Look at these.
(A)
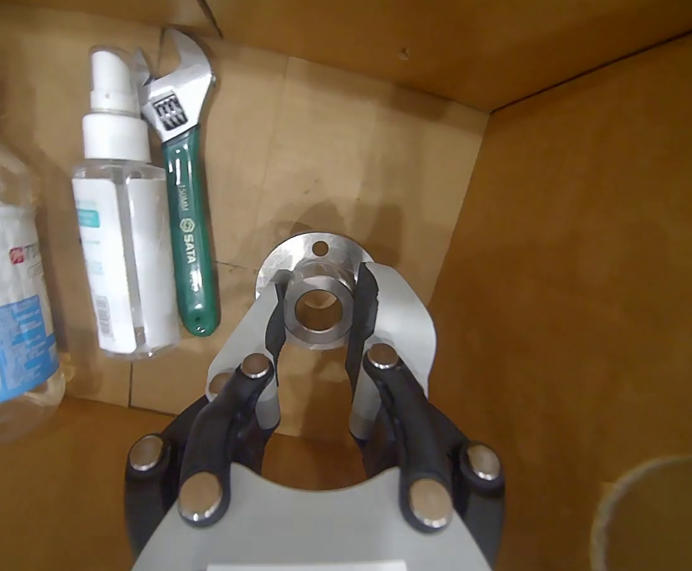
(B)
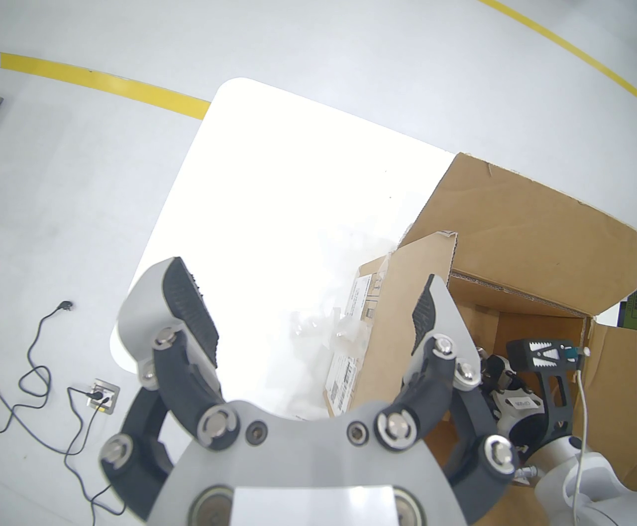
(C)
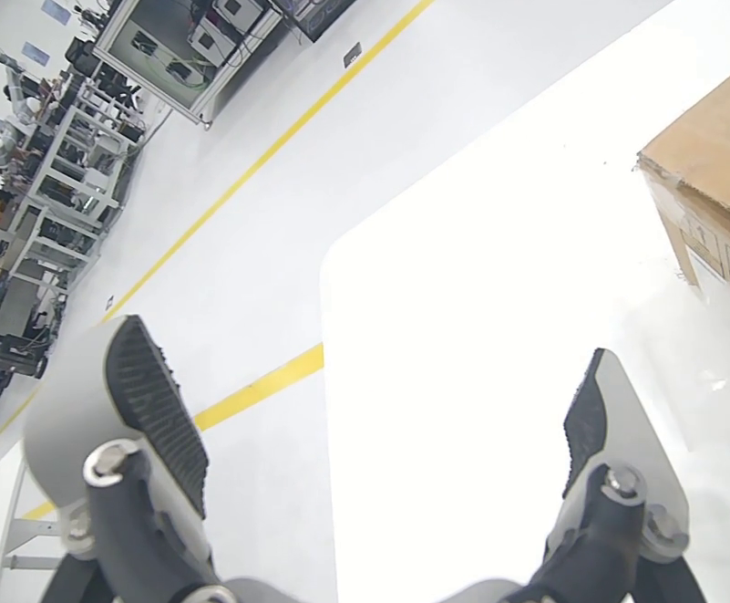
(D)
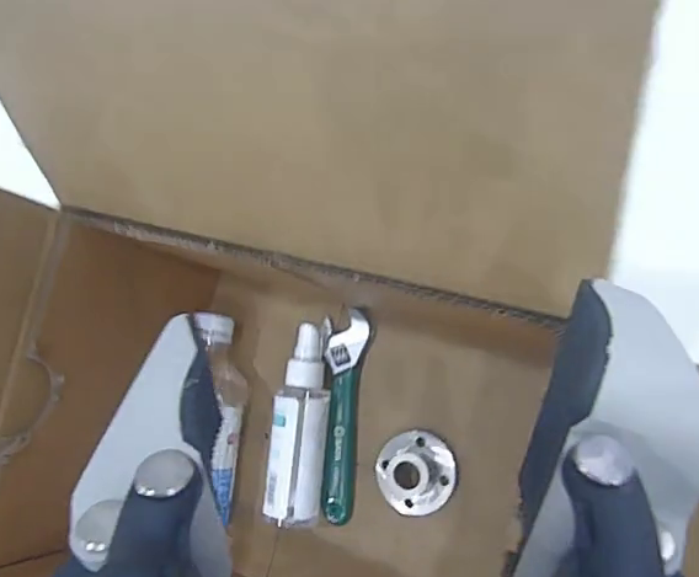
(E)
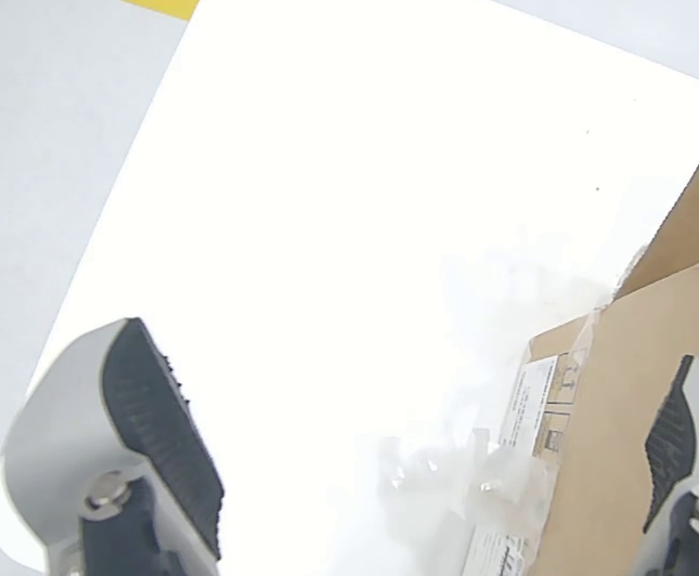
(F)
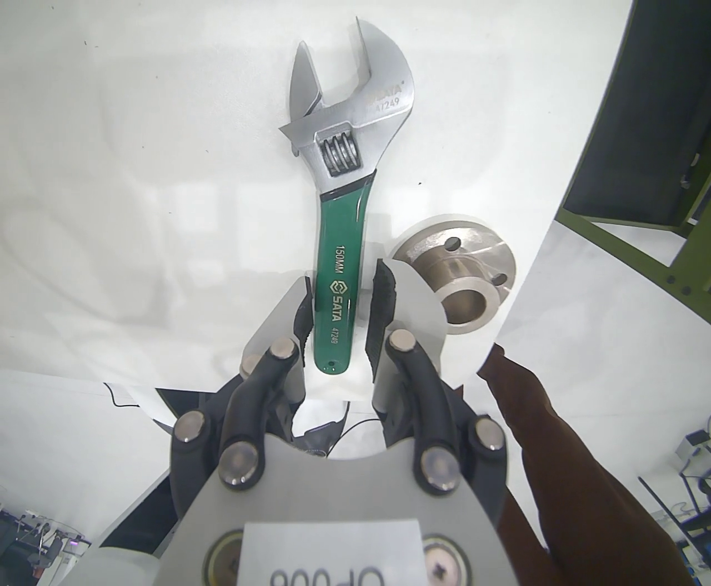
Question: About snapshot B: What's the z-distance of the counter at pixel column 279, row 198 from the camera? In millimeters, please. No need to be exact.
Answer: Depth: 449 mm.

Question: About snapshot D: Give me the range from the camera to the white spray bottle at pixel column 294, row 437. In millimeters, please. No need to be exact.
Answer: Maybe 405 mm.

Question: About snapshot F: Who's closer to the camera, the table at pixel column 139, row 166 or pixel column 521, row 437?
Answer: That's the table at pixel column 139, row 166.

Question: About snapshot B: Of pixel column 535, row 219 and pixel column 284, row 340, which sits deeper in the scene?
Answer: Pixel column 284, row 340 is the more distant one.

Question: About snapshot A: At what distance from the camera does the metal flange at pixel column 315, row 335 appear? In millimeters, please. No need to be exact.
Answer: It's 131 mm away.

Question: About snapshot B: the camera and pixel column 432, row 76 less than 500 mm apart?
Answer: No.

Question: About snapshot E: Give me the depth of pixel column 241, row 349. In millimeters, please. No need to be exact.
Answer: It's 436 mm away.

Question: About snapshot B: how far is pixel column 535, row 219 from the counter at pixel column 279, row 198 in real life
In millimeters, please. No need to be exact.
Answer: 370 mm

